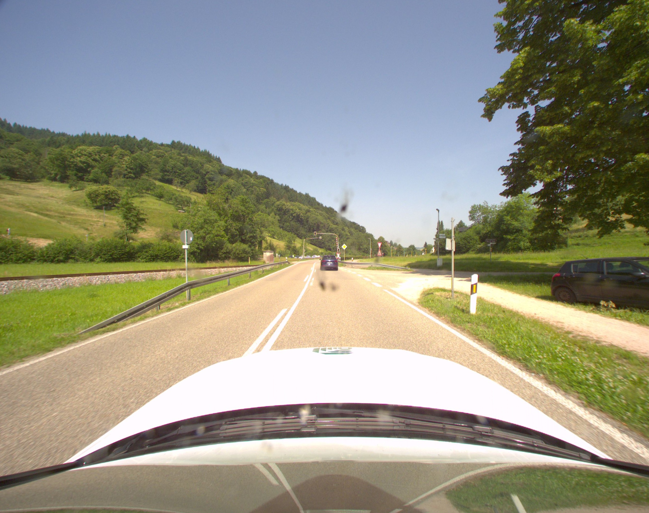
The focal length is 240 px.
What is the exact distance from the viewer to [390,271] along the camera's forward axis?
78.4ft

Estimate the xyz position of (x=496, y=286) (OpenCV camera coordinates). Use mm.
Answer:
(8567, 1575, 12455)

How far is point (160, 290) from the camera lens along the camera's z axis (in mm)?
14755

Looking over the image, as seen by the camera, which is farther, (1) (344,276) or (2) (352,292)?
(1) (344,276)

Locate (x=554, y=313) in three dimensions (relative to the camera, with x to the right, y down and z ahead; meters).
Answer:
(5.79, 1.50, 6.24)

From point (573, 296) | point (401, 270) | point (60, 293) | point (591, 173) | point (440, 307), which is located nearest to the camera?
point (440, 307)

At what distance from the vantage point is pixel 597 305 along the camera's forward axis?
729 centimetres

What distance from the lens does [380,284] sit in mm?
13177

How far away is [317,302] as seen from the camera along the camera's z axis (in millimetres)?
8083

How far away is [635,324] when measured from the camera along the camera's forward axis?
5387 millimetres

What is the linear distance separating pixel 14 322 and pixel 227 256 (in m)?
49.7

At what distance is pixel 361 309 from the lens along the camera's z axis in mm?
6878

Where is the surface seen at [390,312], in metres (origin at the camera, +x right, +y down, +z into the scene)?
(1.66, 1.55, 6.61)

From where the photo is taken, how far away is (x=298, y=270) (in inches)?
979

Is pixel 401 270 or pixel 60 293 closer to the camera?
pixel 60 293

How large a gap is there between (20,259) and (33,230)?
48.4m

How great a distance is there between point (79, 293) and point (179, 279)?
8.37 metres

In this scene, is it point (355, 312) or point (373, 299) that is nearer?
point (355, 312)

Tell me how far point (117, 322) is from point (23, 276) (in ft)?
70.3

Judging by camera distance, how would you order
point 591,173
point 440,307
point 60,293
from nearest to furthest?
point 440,307
point 591,173
point 60,293

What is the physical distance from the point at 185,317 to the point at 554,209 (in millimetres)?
18920

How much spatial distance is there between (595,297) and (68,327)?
14977mm

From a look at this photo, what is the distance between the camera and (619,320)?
19.0ft
